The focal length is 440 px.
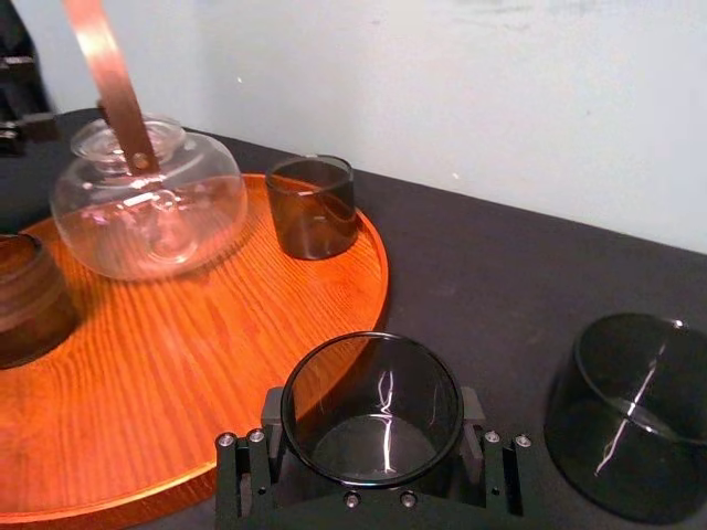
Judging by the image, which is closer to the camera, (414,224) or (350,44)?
(414,224)

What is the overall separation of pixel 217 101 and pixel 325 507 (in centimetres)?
57.5

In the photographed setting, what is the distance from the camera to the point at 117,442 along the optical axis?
0.219 meters

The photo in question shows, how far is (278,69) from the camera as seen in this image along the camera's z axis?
1.602 ft

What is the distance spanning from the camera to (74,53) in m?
0.748

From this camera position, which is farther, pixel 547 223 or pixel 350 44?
pixel 350 44

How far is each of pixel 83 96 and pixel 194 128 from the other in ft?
1.108

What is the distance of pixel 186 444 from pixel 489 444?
0.148m

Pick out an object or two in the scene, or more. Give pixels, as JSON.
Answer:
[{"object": "glass", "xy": [372, 410]}]

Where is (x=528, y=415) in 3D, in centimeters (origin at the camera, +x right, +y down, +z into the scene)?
(8.7, 7.3, 21.9)

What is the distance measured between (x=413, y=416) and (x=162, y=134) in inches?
10.56

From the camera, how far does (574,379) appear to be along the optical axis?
17.1cm

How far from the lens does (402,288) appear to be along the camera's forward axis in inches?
12.06

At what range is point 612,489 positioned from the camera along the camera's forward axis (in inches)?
6.70

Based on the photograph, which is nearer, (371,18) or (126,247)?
(126,247)

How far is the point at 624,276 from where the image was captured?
30.1cm

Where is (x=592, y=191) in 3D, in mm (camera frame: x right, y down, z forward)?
(193, -66, 353)

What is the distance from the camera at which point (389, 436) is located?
7.72 inches
